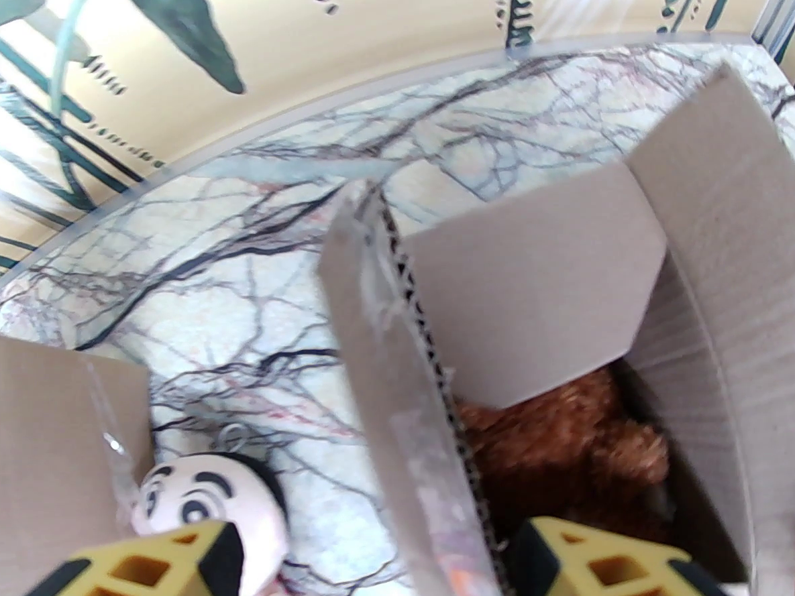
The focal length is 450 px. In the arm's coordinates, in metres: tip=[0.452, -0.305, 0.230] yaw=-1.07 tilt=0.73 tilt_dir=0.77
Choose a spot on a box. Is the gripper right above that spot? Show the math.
Box: pixel (689, 259)
Going straight down, the gripper lands at: (429, 458)
Offset right in the picture: about 0.111 m
Offset up in the picture: about 0.074 m
Picture right, in the arm's axes = (cos(yaw), sin(yaw)) = (cos(-1.07), sin(-1.07)) = (0.480, -0.877)
Picture up, in the arm's axes = (-sin(yaw), cos(yaw)) = (0.877, 0.480)
Move = offset right * picture right + offset up * picture up = 0.111 * (0.480, -0.877) + 0.074 * (0.877, 0.480) = (0.118, -0.062) m
Goal = tip + move = (0.452, -0.305) + (0.118, -0.062) = (0.570, -0.367) m
Length of the move = sqrt(0.118^2 + (-0.062)^2) = 0.133 m
Lined up (within 0.02 m)? 0.133 >= 0.02, so no
